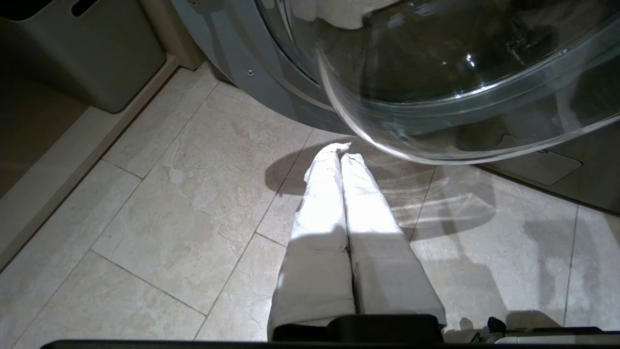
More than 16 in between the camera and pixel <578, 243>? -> yep
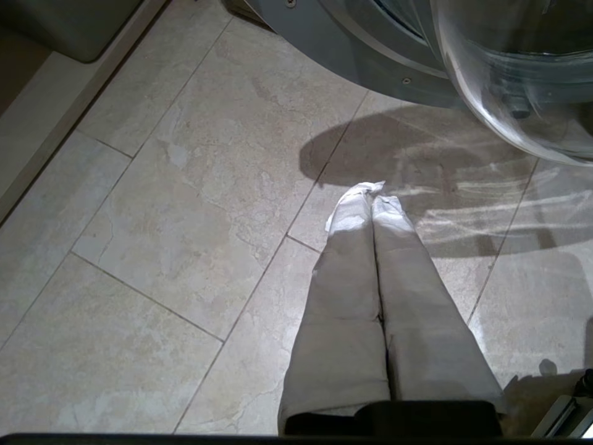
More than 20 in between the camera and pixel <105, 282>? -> yep
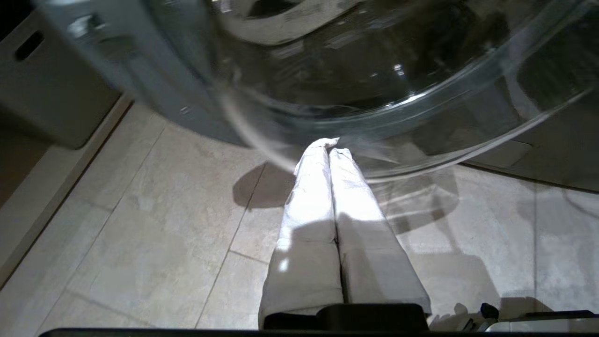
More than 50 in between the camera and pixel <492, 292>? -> nope
